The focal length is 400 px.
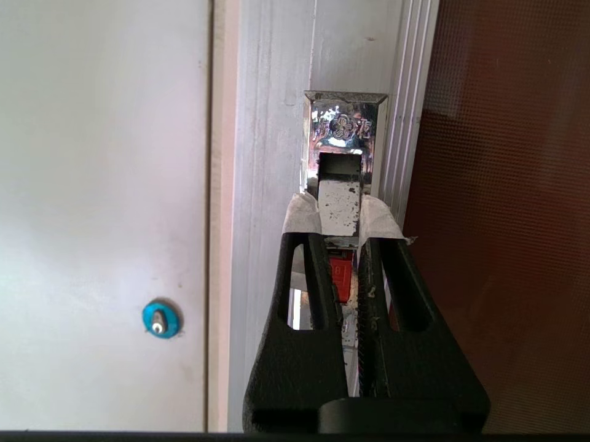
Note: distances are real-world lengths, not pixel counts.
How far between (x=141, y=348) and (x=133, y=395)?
7.8 cm

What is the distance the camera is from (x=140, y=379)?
0.500 metres

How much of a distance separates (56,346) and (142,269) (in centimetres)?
17.2

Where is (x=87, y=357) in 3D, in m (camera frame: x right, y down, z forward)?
(-0.260, 0.172, 0.503)

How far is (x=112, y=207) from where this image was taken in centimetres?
42.8

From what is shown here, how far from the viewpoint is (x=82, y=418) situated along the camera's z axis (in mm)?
537

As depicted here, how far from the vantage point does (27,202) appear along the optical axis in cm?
44.5

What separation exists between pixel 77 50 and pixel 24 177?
0.505ft

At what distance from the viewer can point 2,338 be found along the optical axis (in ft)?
1.654

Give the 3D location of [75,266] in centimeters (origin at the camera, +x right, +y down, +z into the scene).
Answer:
(-25.3, 5.2, 46.4)

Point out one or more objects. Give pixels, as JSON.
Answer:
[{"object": "door", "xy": [557, 214]}, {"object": "small metal latch", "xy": [340, 212]}]

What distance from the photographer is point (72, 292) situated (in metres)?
0.477

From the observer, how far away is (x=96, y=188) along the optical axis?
0.424 meters

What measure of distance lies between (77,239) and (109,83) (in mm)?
179

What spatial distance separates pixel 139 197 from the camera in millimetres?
418
